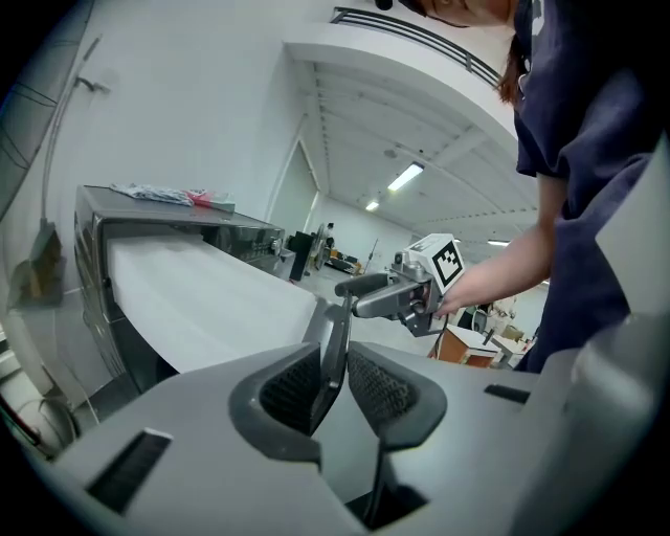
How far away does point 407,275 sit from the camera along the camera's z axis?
0.248 m

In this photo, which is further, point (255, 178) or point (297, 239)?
point (297, 239)

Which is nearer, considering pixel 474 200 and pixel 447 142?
pixel 447 142

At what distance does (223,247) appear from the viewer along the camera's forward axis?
0.307 meters

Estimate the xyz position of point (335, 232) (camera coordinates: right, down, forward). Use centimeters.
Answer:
(7.7, -110.8, 542.6)

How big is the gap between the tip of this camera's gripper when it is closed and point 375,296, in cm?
11.2

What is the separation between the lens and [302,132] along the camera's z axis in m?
2.001

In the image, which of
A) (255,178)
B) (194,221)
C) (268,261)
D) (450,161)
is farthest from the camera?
(450,161)

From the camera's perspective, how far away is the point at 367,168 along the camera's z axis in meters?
3.424

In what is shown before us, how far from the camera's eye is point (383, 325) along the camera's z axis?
3180mm

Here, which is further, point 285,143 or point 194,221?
point 285,143

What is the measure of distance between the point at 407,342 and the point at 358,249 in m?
3.507

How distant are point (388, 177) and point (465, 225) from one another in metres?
3.025

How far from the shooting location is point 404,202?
4.658m

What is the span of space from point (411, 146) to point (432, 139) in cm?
40.6

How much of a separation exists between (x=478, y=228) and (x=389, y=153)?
4129mm

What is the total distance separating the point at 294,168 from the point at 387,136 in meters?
1.815

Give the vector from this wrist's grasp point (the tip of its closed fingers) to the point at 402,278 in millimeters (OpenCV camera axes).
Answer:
(107, -30, 140)

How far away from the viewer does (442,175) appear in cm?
247.9

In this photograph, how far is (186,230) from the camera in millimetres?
220

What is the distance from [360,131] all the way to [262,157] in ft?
5.879

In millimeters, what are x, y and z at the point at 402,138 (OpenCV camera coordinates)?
(1102, -2011, 2010)

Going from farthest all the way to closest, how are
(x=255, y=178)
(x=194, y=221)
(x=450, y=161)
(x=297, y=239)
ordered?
1. (x=297, y=239)
2. (x=450, y=161)
3. (x=255, y=178)
4. (x=194, y=221)

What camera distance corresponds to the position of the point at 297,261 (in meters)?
3.764

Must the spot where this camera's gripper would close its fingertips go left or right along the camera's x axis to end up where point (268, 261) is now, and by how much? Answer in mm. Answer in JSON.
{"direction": "left", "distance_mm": 255}

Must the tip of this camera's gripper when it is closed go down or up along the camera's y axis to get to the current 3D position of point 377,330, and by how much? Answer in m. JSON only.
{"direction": "down", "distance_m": 1.220}

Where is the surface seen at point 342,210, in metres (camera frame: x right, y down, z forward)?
(0.331, -1.871, 5.322)
